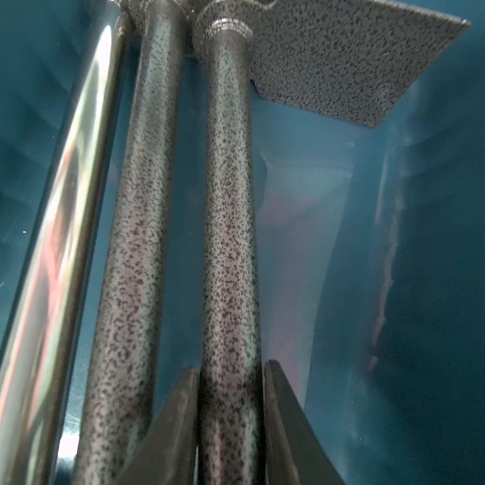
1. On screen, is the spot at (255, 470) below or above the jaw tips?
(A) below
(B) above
(A) below
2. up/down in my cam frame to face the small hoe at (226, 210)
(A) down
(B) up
(B) up
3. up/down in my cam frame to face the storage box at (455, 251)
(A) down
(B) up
(B) up
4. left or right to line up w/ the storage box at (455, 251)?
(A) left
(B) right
(B) right
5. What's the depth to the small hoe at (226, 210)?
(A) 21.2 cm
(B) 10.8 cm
(B) 10.8 cm
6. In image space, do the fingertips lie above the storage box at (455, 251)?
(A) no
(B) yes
(A) no
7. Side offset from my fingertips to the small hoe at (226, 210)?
0.2 cm to the left.
